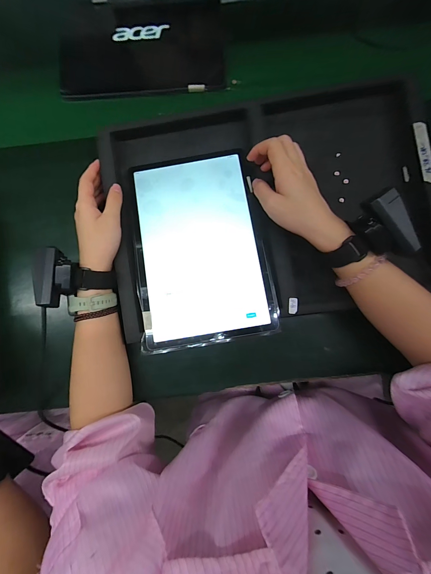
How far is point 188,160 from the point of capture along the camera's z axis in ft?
1.217

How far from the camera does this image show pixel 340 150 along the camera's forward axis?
0.361m

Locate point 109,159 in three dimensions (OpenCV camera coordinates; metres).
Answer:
(-0.142, -0.172, 0.349)

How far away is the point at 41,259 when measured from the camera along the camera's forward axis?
0.981 ft

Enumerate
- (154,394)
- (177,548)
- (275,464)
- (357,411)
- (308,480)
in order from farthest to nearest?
(154,394), (357,411), (275,464), (308,480), (177,548)

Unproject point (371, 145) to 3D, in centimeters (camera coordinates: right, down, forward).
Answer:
(21.2, -19.2, 35.4)

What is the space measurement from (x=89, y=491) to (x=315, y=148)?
474 mm

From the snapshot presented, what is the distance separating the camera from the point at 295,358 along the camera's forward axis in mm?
367

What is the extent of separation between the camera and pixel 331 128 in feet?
1.174

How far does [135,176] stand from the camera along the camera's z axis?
363mm

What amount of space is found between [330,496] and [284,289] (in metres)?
0.208

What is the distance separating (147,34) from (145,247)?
34.3 cm

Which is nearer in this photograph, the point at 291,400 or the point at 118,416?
the point at 118,416

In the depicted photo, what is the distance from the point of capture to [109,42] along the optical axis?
20.24 inches

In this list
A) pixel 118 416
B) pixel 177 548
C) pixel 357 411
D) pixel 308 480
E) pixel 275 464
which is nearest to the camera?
pixel 177 548

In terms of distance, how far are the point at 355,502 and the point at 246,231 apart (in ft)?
0.950

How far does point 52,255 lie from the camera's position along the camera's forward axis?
30.0cm

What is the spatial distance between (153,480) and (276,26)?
0.631 meters

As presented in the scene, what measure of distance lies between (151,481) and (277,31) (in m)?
0.627

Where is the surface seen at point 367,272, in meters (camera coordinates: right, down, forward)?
(0.163, -0.016, 0.279)

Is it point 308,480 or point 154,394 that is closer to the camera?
point 308,480

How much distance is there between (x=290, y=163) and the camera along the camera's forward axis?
0.919 ft

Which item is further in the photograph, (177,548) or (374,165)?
(374,165)
